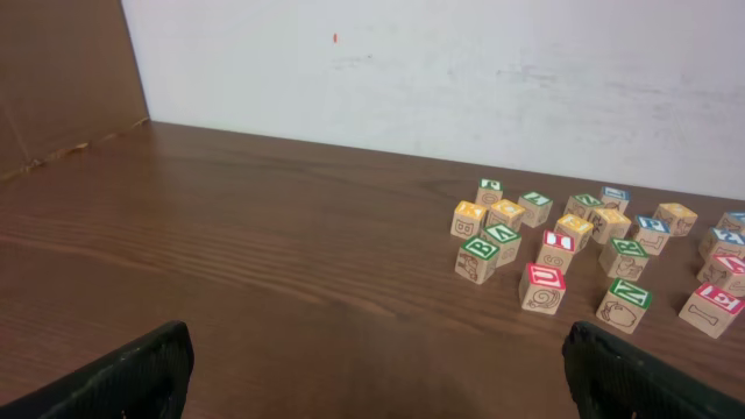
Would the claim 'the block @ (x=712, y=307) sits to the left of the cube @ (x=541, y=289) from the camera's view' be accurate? no
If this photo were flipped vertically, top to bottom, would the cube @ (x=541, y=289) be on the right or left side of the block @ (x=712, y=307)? left
